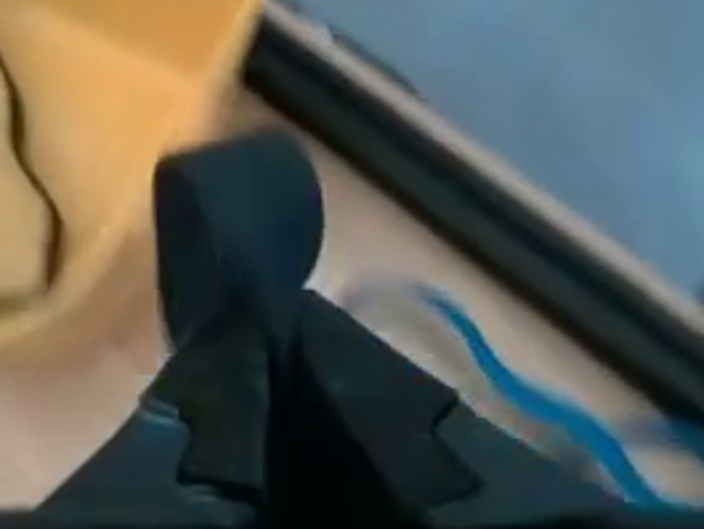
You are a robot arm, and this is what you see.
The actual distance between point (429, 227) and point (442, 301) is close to 2.6 cm.
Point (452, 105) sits 125.3 cm from the camera.
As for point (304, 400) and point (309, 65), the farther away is point (309, 65).
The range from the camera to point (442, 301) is 28.7 cm.
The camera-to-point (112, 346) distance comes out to 27.5 cm.
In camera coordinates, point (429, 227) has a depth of 29.6 cm.
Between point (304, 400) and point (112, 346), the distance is 20.3 cm.
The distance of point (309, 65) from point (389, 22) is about 104.1 cm.
